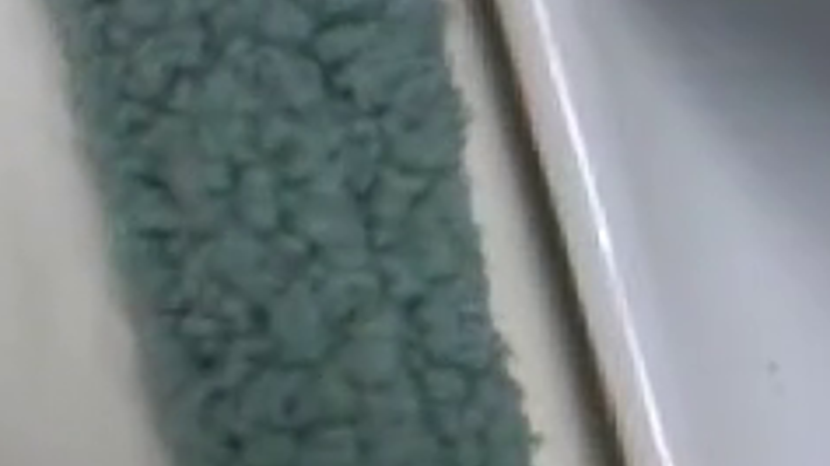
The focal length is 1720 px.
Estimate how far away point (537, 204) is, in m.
0.17
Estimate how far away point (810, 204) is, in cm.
17.2
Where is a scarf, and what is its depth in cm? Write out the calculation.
Location: (302, 299)
Edge pixels: (142, 380), (493, 295)
Span in pixels = sqrt((493 - 142)**2 + (380 - 295)**2) = 361 px
Real span ~ 3.3 cm
Depth = focal length * real span / span in pixels = 1720 * 3.3 / 361 = 15.7 cm
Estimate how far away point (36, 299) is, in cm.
16.4
